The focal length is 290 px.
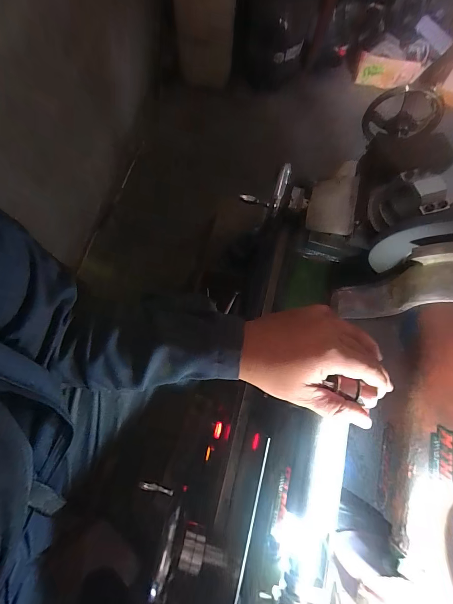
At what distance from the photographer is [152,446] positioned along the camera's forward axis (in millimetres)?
811

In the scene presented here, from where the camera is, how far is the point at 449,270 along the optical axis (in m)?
0.327

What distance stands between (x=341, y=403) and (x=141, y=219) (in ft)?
3.645

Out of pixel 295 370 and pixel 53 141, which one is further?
pixel 53 141

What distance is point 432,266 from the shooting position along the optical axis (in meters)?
0.340

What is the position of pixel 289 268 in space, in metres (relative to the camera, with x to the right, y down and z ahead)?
(0.131, -0.074, 0.607)

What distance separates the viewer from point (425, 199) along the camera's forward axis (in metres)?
0.366

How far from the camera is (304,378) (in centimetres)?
26.0

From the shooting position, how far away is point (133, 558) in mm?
680

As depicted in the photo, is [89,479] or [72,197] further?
[72,197]

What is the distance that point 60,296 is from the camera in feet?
1.008

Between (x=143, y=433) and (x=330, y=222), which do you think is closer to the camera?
(x=330, y=222)

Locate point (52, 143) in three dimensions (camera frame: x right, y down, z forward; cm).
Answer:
(-63.1, -57.5, 98.3)

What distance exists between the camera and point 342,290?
50.2 cm

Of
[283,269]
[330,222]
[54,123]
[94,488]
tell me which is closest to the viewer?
[330,222]

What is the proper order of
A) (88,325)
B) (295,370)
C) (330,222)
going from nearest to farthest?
(295,370) → (88,325) → (330,222)

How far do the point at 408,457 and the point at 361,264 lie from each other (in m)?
0.337

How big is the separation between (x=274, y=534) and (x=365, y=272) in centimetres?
44.0

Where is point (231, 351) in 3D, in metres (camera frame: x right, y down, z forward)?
(0.004, 0.045, 0.275)

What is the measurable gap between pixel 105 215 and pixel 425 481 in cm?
121.9

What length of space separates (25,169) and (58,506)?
109.9 cm

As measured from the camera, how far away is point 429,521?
289 mm

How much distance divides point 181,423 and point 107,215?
849 millimetres
